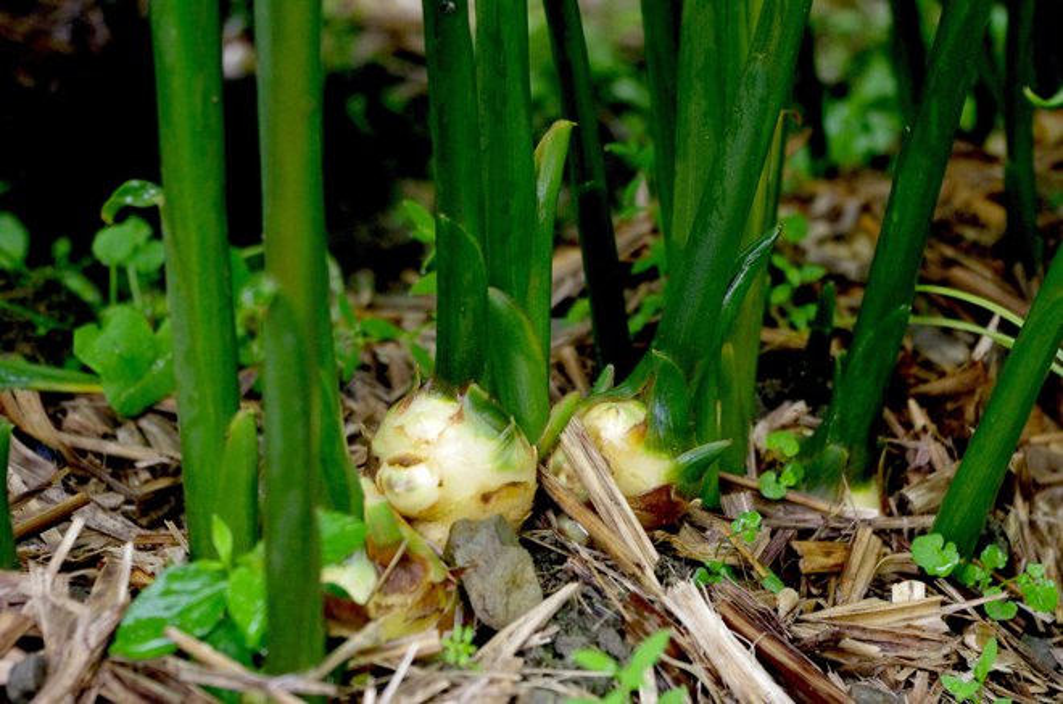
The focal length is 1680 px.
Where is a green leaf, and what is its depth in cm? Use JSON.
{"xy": [517, 364], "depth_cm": 38.3}
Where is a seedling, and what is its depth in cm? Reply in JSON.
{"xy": [221, 596], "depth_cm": 33.4}
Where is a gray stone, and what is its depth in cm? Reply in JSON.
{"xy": [493, 571], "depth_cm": 36.6}
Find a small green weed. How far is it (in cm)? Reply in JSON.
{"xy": [986, 575], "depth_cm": 41.9}
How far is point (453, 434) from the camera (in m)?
0.372
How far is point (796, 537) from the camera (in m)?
0.429
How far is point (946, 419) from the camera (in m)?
0.492
